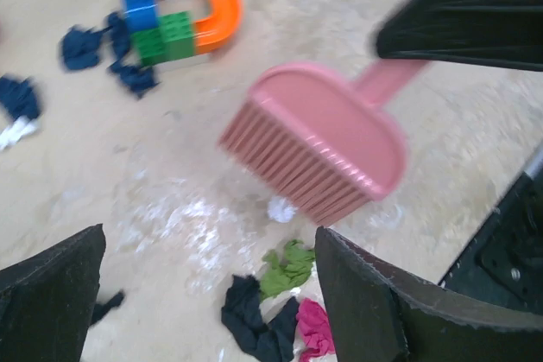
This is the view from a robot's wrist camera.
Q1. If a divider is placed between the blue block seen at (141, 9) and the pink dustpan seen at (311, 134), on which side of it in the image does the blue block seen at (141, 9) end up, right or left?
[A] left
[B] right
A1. [A] left

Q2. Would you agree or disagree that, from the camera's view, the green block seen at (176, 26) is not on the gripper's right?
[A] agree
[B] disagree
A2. [A] agree

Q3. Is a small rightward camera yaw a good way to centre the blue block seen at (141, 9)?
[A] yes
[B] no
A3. [B] no

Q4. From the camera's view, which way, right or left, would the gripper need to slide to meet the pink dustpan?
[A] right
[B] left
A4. [A] right

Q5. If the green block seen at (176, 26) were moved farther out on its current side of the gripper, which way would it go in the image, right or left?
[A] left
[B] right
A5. [A] left

